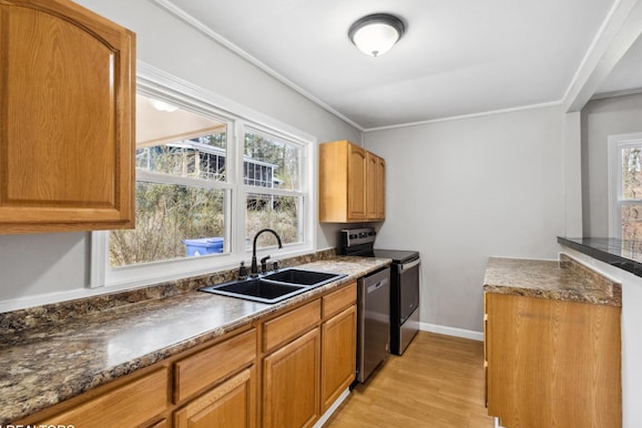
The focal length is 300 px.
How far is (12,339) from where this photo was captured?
3.56 feet

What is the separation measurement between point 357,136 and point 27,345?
11.7 ft

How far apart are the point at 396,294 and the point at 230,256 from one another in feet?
5.42

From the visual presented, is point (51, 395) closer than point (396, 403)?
Yes

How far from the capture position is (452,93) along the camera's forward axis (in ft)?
9.27

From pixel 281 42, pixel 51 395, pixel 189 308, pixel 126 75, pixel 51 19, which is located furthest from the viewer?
pixel 281 42

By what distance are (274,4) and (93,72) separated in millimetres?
1022

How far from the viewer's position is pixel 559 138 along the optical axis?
2998mm

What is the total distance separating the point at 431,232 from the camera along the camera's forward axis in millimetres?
3591

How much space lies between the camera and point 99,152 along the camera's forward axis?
1.11 meters

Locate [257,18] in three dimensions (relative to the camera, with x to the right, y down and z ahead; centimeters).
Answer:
(-37, -114, 179)

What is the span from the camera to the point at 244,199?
2.24 metres

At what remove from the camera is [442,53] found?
2133 mm

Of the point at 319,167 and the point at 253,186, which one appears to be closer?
the point at 253,186

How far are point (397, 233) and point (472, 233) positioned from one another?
0.86 meters

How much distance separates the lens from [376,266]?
260cm

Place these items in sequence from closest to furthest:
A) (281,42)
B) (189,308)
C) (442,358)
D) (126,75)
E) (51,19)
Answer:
(51,19)
(126,75)
(189,308)
(281,42)
(442,358)

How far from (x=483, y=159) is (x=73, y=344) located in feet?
12.0

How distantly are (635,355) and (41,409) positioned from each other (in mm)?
2290

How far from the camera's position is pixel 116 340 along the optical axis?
42.3 inches

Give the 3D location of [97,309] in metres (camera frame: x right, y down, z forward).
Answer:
(-0.99, 0.43, 1.38)

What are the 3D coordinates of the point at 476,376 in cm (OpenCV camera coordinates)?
(133, 139, 256)

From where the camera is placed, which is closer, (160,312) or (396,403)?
(160,312)
